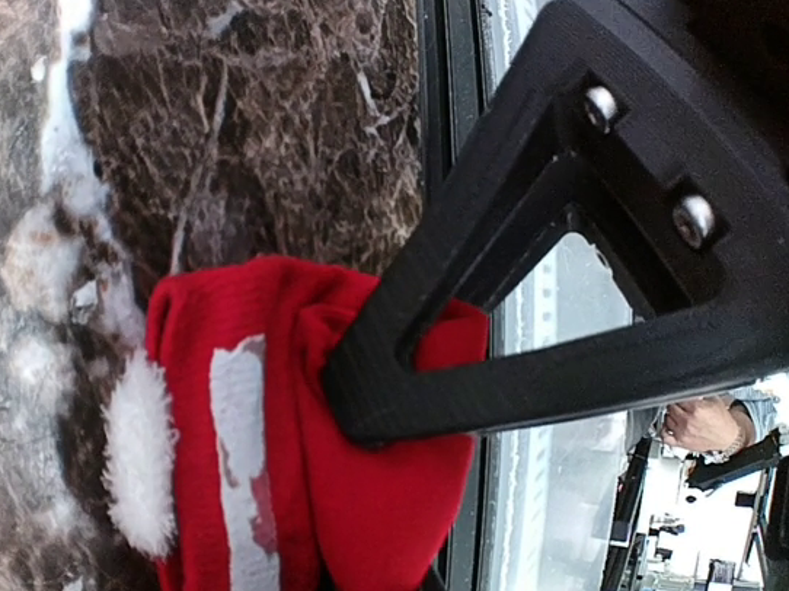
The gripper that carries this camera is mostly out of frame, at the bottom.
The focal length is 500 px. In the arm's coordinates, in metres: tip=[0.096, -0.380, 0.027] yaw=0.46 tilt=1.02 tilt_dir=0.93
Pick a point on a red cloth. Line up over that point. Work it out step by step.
Red cloth: pixel (367, 511)
Spot straight below the gripper: (321, 556)
Error right in the image: about -0.014 m, ignoring height (the point only appears right of the landing spot because of the viewpoint)
Error up in the image: about 0.023 m
Image right, in the arm's axes = (cos(yaw), sin(yaw)) = (cos(0.46), sin(0.46)) = (0.896, 0.444)
Image up, in the arm's axes = (-sin(yaw), cos(yaw)) = (-0.444, 0.896)
Move = error right * image right + error up * image up = -0.014 * (0.896, 0.444) + 0.023 * (-0.444, 0.896) = (-0.023, 0.014) m
New position = tip + move = (0.096, -0.380) + (-0.023, 0.014) = (0.073, -0.366) m
Length of the move = sqrt((-0.023)^2 + 0.014^2) = 0.027 m
Lined up before the move (within 0.02 m)? 0.027 >= 0.02, so no
